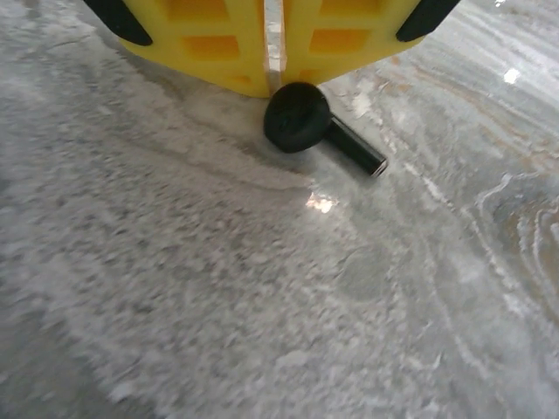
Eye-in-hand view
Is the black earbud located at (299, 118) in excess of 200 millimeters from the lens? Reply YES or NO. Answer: NO
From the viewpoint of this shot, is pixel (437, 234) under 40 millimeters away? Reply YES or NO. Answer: NO
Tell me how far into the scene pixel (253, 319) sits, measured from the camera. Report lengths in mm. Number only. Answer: 65
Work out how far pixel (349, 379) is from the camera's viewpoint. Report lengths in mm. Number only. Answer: 65
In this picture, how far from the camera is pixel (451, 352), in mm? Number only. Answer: 73
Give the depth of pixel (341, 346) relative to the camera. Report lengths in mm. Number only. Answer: 67
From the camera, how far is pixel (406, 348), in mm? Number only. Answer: 71
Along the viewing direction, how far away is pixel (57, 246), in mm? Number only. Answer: 62
